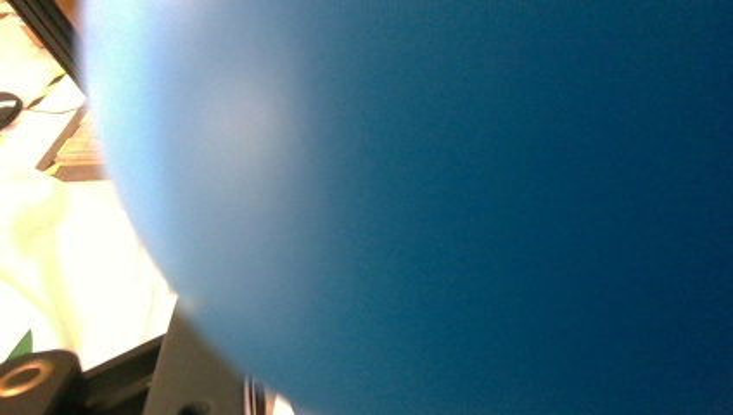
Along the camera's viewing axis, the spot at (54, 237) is 34 cm out.
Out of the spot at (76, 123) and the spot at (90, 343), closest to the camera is the spot at (90, 343).
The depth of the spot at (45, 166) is 113 cm.
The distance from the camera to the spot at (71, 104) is 132 cm.
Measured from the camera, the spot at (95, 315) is 30 cm away.
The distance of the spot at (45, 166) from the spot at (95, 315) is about 113 cm.
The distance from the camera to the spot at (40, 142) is 120 cm.
